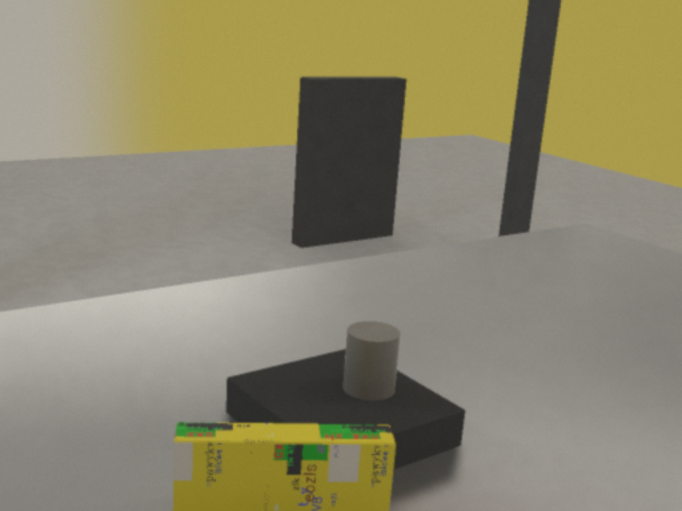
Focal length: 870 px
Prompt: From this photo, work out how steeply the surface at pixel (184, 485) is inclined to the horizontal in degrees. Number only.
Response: 90

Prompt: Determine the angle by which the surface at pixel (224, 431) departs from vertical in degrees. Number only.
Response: 90

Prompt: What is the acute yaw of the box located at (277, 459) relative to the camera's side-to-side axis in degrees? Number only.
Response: 5

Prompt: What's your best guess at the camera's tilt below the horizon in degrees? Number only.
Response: 17

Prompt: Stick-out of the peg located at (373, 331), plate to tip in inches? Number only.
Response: 1.6

